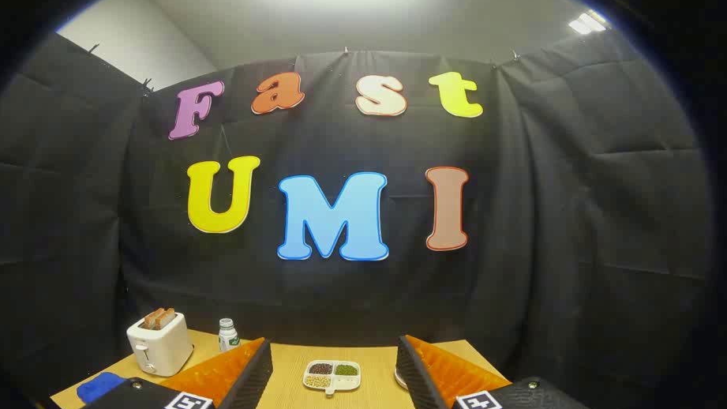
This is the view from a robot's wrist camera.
Find the small bottle. Give the pixel, then the depth in inches. [228, 334], 20.3 inches
Find a toaster. Give the pixel, then the depth in inches. [160, 343], 15.9 inches
Depth of the small divided tray from the viewer in inches? Digits only. 21.0
